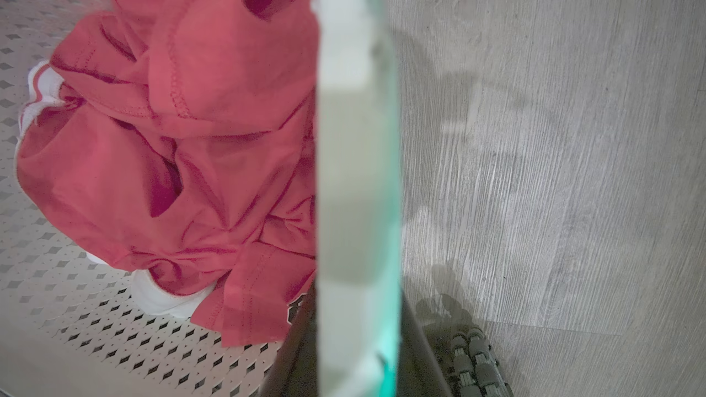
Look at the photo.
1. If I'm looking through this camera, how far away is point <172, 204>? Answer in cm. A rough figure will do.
about 15 centimeters
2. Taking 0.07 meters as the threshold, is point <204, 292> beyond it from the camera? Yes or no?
yes
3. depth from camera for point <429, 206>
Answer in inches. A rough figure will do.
about 14 inches
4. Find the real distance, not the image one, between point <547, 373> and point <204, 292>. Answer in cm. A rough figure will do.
about 45 centimeters
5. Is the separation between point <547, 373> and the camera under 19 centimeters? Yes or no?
no
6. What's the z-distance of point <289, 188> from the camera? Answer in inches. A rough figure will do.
about 6 inches
